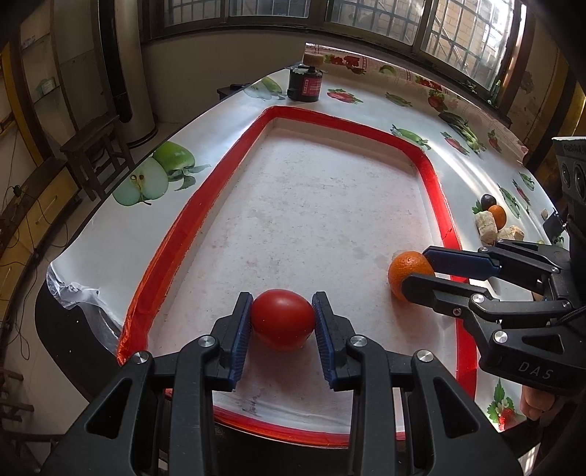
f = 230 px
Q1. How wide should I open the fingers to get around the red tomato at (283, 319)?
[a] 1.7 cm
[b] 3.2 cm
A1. b

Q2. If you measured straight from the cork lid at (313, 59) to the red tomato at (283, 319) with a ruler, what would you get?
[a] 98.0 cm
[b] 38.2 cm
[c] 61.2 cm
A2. b

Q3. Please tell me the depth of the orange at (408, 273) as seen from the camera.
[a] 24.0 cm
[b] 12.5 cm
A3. b

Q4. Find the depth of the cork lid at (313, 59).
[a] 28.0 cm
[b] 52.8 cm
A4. a

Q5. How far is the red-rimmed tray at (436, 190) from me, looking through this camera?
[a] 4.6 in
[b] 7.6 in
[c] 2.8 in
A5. b

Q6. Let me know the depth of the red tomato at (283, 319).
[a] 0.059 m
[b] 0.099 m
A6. b

